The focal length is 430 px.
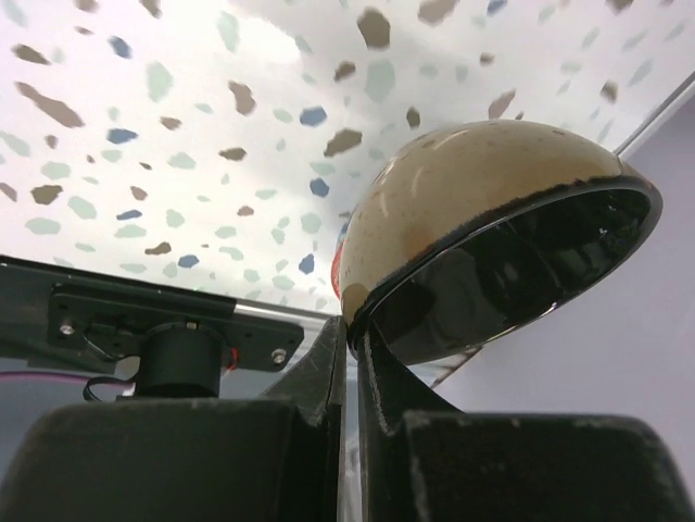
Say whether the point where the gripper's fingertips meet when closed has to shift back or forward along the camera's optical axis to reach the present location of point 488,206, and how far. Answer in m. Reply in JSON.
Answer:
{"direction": "back", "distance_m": 0.048}

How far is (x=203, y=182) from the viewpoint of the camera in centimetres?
27.1

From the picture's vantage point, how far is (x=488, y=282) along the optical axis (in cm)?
18.9

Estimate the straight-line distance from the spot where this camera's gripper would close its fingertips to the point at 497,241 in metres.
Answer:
0.078

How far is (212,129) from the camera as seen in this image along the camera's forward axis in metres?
0.247

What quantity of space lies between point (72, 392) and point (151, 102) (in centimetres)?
30.9

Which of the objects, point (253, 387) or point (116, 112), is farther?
point (253, 387)

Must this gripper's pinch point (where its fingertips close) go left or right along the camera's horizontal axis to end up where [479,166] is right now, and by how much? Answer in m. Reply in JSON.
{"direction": "right", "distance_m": 0.033}

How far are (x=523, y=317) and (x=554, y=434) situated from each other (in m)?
0.165

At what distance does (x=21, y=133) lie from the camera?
9.05 inches

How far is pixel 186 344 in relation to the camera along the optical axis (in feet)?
1.095

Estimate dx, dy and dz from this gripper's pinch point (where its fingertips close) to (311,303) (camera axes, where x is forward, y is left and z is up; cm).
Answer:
(22.8, 3.8, -1.4)

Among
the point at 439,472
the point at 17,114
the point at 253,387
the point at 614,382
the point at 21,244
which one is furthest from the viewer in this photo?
the point at 253,387

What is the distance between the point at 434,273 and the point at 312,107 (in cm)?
12.8

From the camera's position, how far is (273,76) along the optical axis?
232 mm

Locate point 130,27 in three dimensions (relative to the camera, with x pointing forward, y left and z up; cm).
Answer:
(20.3, 10.9, 11.6)

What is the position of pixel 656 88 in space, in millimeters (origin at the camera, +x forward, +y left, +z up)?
(278, -198, 118)

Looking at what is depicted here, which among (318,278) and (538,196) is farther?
(318,278)

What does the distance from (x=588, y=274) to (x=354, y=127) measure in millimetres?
159

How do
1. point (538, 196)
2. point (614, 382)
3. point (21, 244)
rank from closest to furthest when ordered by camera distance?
1. point (538, 196)
2. point (21, 244)
3. point (614, 382)

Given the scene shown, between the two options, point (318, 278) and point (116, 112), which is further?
point (318, 278)

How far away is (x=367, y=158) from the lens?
11.02 inches

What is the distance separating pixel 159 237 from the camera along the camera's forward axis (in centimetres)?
29.7

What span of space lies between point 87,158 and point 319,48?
0.149 meters

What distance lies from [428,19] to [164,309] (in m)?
0.277

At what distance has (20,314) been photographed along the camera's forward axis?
31.9 cm

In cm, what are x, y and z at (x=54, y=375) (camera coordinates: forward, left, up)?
(37.0, 26.4, -9.5)
